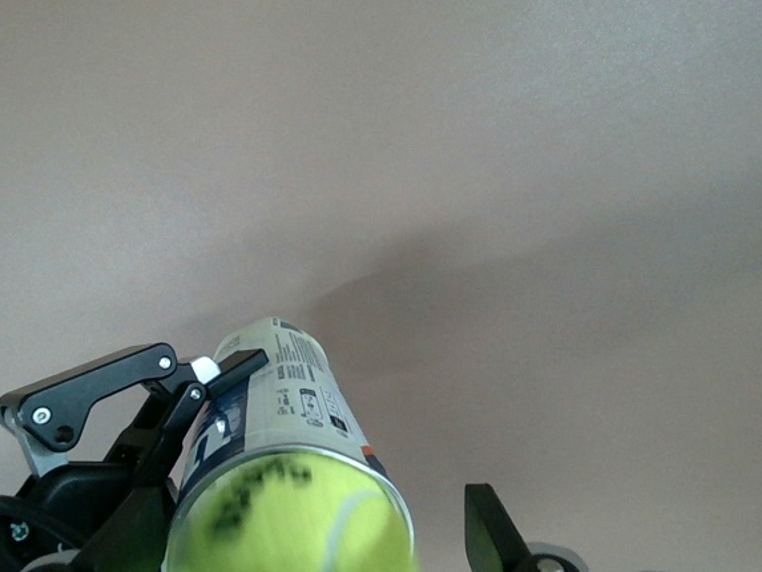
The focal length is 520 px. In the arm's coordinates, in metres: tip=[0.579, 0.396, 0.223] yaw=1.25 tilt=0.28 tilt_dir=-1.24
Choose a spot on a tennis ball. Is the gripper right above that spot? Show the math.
Tennis ball: pixel (294, 539)
Spot straight below the gripper: (315, 495)
Error right in the image ≈ 0.000 m
Error up in the image ≈ 0.000 m
Image right, in the arm's axes = (cos(yaw), sin(yaw)) = (cos(1.25), sin(1.25)) = (0.315, 0.949)
Image up, in the arm's axes = (-sin(yaw), cos(yaw)) = (-0.949, 0.315)
Move = error right × image right + error up × image up = 0.000 × (0.315, 0.949) + 0.000 × (-0.949, 0.315) = (0.000, 0.000) m
New position = tip + move = (0.579, 0.396) + (0.000, 0.000) = (0.579, 0.396) m
Length of the move = √(0.000² + 0.000²) = 0.000 m
Lined up (within 0.02 m)? 0.000 < 0.02, so yes
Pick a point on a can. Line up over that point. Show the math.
Can: pixel (287, 409)
Spot straight below the gripper: (315, 495)
Error right in the image ≈ -0.012 m
Error up in the image ≈ 0.023 m
Image right, in the arm's axes = (cos(yaw), sin(yaw)) = (cos(1.25), sin(1.25)) = (0.315, 0.949)
Image up, in the arm's axes = (-sin(yaw), cos(yaw)) = (-0.949, 0.315)
Move = error right × image right + error up × image up = -0.012 × (0.315, 0.949) + 0.023 × (-0.949, 0.315) = (-0.026, -0.004) m
New position = tip + move = (0.579, 0.396) + (-0.026, -0.004) = (0.553, 0.392) m
Length of the move = √((-0.026)² + (-0.004)²) = 0.026 m
Lined up before the move (within 0.02 m)? 0.026 ≥ 0.02, so no
